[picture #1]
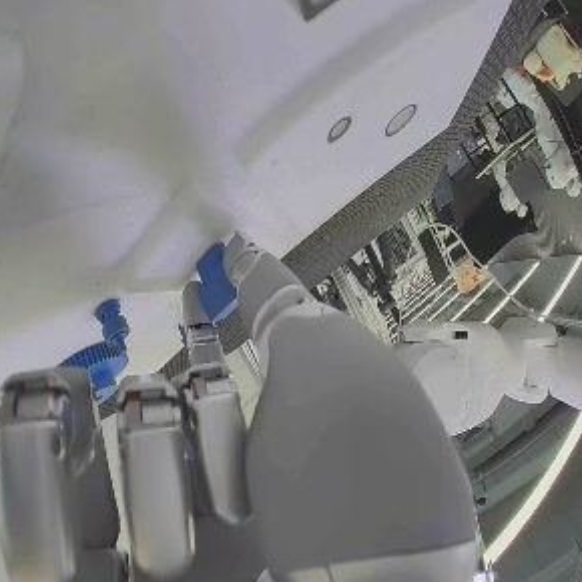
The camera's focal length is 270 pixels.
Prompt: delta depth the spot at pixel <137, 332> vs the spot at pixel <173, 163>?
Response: 3.6 inches

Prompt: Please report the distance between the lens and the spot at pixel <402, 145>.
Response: 7.4 inches

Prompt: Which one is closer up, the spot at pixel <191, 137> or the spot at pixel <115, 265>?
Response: the spot at pixel <191, 137>

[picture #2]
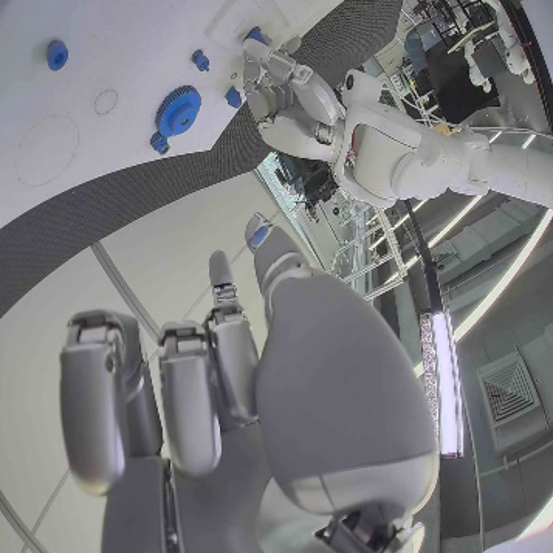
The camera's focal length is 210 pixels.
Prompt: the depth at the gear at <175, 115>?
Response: 8.3 inches

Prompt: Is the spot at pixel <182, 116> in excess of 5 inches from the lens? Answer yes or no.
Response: yes

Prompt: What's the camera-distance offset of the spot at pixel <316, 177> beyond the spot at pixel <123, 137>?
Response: 77.6 inches

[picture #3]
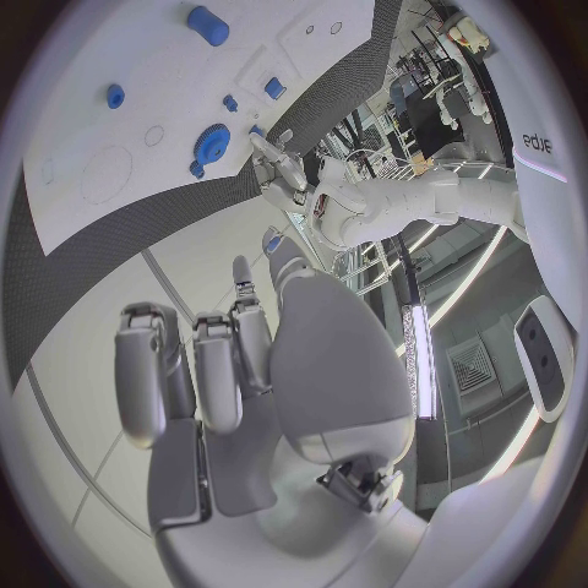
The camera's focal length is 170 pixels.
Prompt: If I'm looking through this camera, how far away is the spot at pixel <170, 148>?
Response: 6.0 inches

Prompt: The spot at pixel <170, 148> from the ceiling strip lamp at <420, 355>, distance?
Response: 32.2 inches

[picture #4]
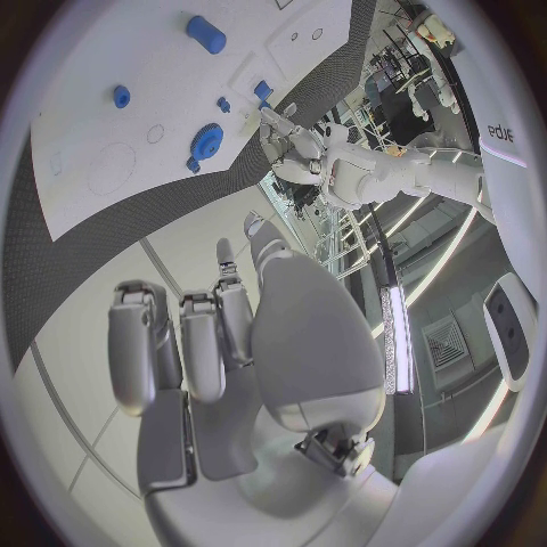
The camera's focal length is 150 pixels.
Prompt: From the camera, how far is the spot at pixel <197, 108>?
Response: 5.9 inches

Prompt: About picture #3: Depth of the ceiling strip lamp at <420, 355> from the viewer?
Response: 19.5 inches

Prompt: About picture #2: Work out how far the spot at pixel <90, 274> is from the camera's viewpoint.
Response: 23.3 inches

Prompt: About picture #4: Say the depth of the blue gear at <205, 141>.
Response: 8.0 inches

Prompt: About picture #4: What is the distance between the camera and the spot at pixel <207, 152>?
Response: 8.7 inches

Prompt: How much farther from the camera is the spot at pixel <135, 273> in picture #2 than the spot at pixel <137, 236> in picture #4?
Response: 18.5 inches

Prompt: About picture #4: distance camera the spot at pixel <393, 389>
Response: 15.4 inches

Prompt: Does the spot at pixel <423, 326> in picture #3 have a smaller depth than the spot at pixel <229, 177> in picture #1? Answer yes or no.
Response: no

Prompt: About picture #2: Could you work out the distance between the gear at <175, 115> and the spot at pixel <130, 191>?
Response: 5.7 inches

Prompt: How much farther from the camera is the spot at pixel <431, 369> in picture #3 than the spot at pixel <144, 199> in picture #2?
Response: 3.8 inches

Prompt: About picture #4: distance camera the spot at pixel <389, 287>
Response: 22.3 inches

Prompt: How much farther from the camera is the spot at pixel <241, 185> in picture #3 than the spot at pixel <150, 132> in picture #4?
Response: 13.5 inches

